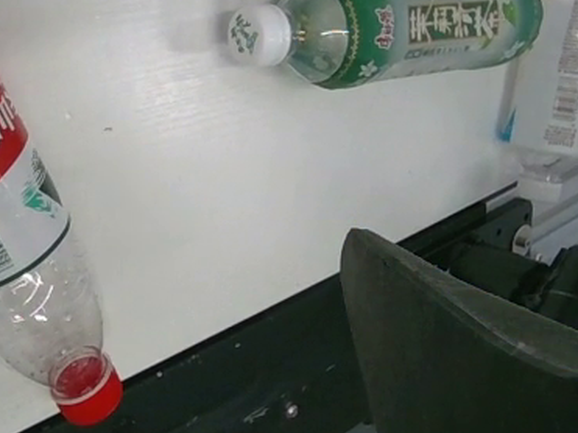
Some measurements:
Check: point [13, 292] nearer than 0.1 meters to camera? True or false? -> False
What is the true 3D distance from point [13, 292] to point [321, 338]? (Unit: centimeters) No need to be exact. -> About 27 centimeters
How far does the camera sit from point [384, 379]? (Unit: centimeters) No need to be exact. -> About 13 centimeters
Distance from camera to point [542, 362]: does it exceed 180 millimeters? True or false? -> False
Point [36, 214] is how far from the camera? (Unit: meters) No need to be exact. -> About 0.25 meters
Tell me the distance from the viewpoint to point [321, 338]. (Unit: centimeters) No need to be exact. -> About 49 centimeters
